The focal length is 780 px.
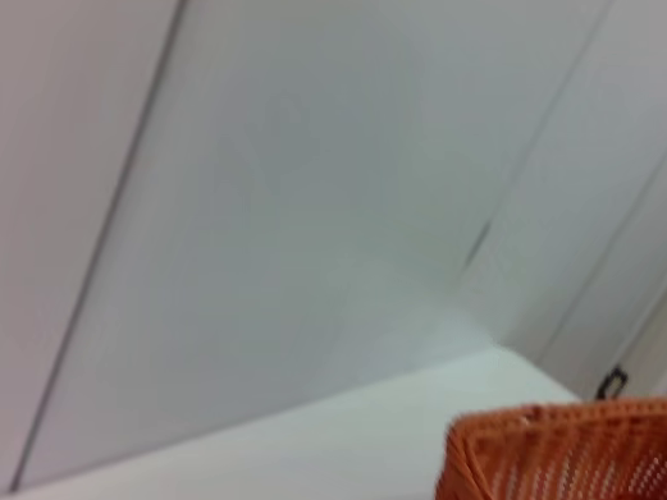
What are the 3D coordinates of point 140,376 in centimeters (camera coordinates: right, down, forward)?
(-11.1, 7.3, 45.0)

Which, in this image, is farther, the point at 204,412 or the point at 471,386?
the point at 471,386

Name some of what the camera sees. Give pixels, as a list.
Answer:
- orange basket [592,491]

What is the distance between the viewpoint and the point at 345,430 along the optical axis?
0.632m

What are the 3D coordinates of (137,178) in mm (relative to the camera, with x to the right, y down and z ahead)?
(-90, -33, 364)

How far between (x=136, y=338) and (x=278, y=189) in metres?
0.113

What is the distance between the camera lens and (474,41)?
19.81 inches

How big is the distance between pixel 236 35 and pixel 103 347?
0.176 meters

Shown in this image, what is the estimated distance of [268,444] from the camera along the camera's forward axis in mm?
573

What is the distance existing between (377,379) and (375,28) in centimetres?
36.2

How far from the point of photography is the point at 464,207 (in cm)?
63.0

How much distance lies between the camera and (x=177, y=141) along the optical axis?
0.369 metres

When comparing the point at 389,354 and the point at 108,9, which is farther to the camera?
the point at 389,354

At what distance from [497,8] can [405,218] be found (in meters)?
0.157

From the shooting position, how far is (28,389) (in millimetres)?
381

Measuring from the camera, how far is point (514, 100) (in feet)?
1.929

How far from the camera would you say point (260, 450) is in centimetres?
56.1

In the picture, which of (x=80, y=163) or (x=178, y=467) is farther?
(x=178, y=467)
